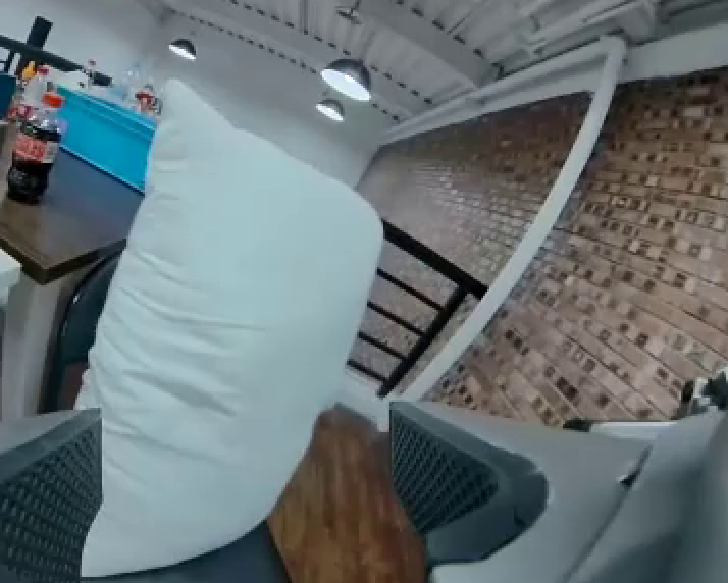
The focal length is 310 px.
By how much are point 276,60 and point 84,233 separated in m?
5.73

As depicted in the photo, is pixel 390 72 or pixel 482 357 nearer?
pixel 482 357

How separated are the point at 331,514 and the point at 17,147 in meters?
1.53

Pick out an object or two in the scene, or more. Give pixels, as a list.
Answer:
- cushion (225, 343)

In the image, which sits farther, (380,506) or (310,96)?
(310,96)

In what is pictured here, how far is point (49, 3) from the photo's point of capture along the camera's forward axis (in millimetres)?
1525

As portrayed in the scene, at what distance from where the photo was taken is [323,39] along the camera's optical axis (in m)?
3.81

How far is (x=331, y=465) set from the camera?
1.44 metres

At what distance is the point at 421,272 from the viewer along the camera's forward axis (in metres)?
2.80

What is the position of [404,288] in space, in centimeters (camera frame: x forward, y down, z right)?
(181.8, -1.6, 23.0)

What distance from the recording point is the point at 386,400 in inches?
80.71

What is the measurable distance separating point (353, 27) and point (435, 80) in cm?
129.2

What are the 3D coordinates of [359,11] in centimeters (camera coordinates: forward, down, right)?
(241.5, -273.1, 17.9)

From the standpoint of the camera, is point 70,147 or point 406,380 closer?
point 70,147

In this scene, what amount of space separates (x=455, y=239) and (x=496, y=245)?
1.595ft

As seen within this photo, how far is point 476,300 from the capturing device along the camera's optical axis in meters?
1.93

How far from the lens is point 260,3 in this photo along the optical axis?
3140 mm

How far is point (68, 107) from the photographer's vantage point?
0.40 metres
